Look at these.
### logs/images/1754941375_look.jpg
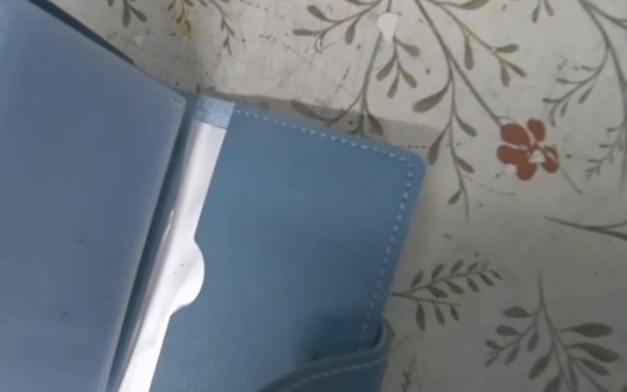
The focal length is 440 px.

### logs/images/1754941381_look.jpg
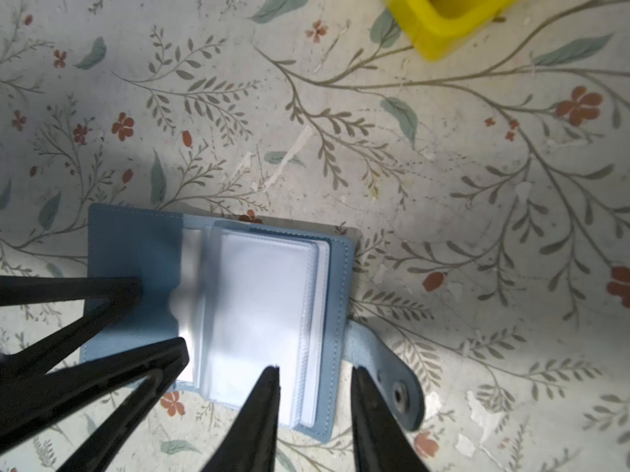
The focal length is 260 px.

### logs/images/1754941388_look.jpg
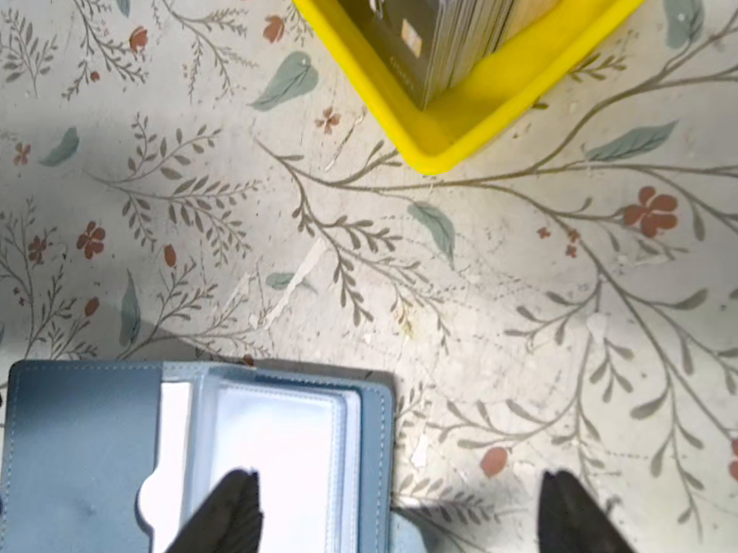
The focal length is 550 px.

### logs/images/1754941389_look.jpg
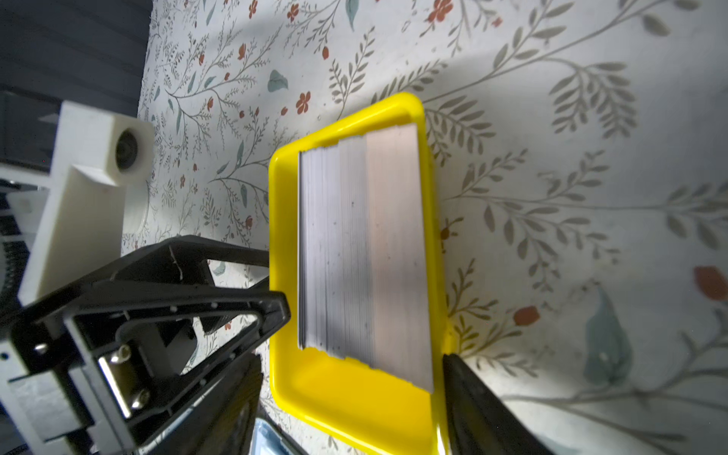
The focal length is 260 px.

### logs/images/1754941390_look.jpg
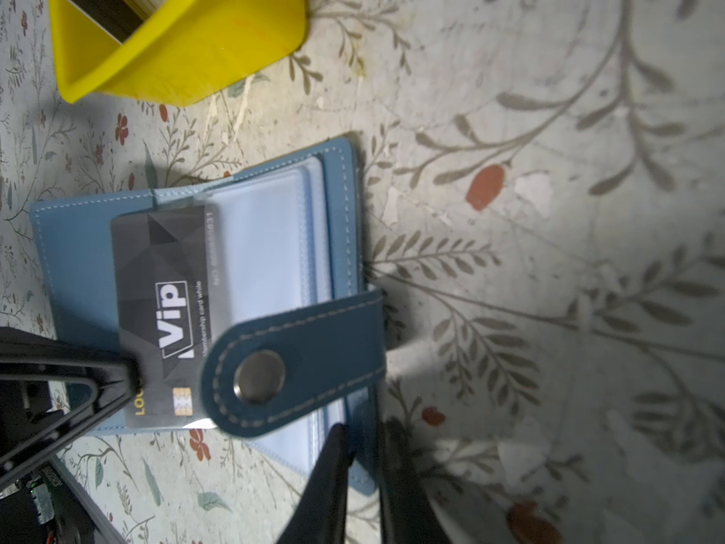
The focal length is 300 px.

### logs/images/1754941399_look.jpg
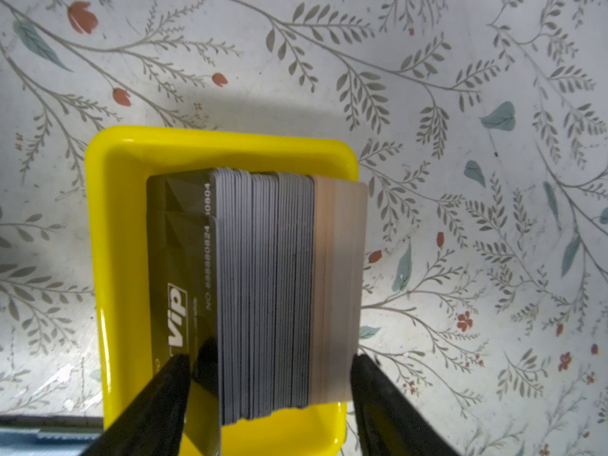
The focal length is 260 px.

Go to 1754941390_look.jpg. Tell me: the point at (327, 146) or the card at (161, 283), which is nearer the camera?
the point at (327, 146)
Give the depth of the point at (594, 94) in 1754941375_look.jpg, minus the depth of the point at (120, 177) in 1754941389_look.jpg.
1.3 in
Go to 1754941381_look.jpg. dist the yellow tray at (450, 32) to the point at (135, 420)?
6.7 in
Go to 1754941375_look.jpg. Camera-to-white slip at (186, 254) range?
5.0 in
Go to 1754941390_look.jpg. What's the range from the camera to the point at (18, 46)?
10.6 in
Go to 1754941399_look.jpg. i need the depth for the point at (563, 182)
8.7 in
